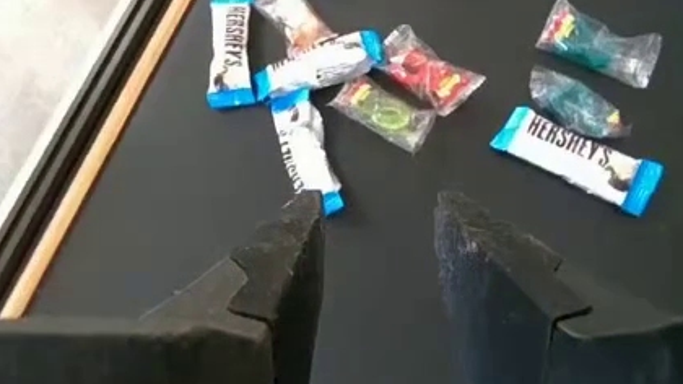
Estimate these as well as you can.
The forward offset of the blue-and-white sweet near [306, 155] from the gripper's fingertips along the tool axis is 0.225 metres.
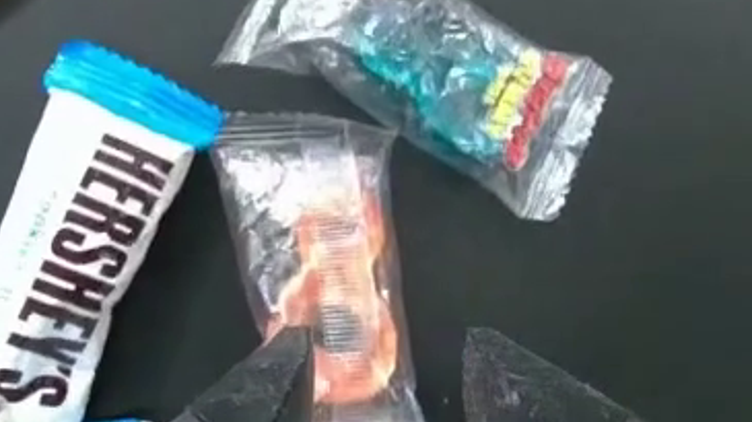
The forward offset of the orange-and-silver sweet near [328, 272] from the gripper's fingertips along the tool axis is 0.027 metres.
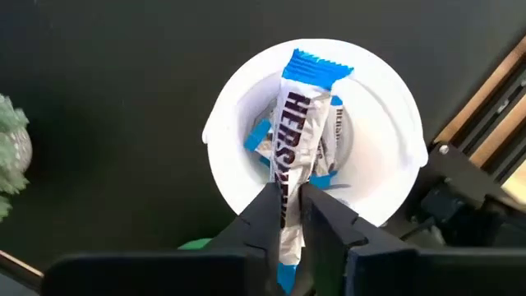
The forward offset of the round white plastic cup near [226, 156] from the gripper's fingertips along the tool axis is 0.090 metres.
